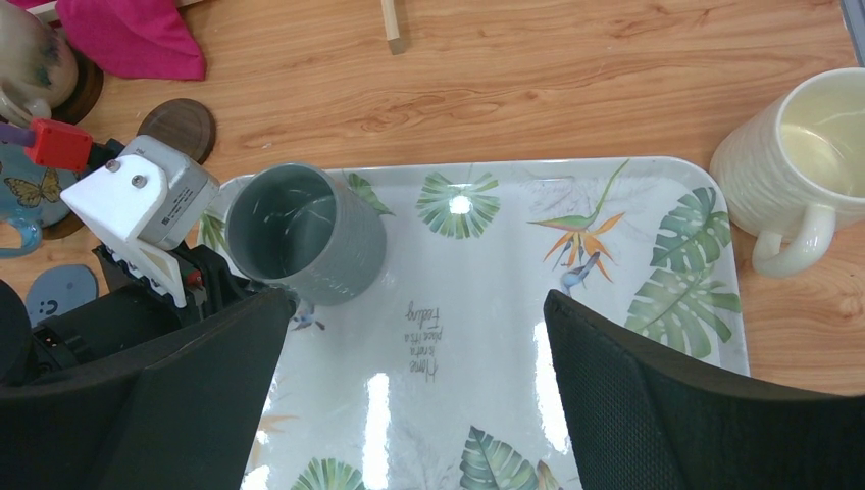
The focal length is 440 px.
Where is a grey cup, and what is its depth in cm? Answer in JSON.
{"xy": [304, 230], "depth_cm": 38.6}
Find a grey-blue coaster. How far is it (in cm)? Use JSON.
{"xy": [64, 288], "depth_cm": 43.6}
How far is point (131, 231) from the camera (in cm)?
18.8
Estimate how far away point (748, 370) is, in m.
0.30
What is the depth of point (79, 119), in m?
0.48
